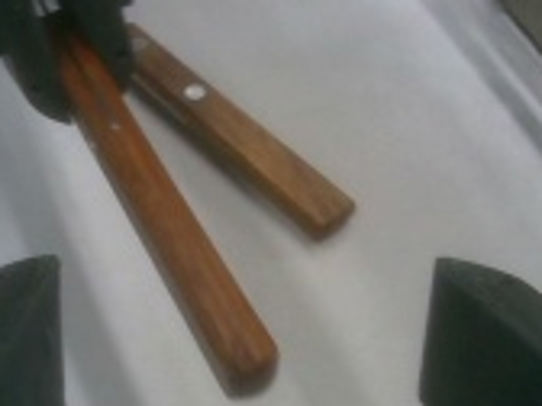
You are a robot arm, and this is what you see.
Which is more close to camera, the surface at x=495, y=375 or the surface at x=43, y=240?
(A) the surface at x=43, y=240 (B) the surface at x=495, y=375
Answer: B
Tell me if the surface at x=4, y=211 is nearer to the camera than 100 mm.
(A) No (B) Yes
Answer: A
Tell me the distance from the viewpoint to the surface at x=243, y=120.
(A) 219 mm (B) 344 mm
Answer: A
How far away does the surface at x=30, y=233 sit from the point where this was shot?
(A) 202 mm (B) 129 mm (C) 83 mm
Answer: A
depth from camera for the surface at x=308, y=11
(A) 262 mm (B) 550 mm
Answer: A
